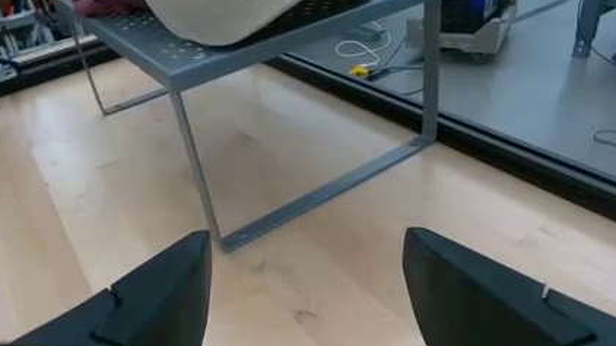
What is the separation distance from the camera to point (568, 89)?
6.411 ft

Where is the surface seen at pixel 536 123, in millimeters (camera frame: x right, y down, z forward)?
(828, -183, 1796)

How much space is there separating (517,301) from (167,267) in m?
0.06

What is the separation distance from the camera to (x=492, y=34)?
2267 mm

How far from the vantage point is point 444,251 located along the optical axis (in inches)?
3.63

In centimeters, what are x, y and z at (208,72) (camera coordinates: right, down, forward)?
(-8.8, -8.8, 40.1)

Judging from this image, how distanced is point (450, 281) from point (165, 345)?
50mm

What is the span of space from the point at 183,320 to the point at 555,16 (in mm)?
2894

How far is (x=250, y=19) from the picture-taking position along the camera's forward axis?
412 mm

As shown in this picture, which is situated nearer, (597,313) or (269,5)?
(597,313)

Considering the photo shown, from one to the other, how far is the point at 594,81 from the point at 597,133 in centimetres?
39.1

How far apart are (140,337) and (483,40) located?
247.9 centimetres

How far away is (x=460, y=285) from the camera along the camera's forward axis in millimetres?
83

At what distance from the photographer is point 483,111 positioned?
188.3cm

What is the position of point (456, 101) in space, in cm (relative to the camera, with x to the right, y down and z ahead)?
(59.1, -29.0, 195.6)

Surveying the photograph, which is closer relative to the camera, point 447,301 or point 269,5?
point 447,301

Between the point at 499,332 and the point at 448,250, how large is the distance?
22 millimetres

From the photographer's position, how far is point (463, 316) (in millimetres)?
83

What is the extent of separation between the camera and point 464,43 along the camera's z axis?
7.639 feet

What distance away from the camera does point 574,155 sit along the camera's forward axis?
1.64 meters
